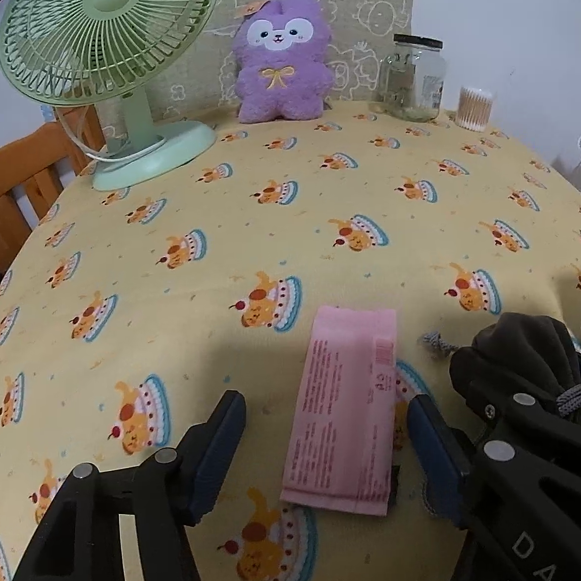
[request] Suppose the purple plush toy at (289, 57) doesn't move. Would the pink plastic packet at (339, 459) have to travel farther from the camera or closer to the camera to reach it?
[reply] farther
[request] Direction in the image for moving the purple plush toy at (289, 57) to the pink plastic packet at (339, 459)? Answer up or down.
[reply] down
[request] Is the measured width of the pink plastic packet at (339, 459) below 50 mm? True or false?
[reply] true
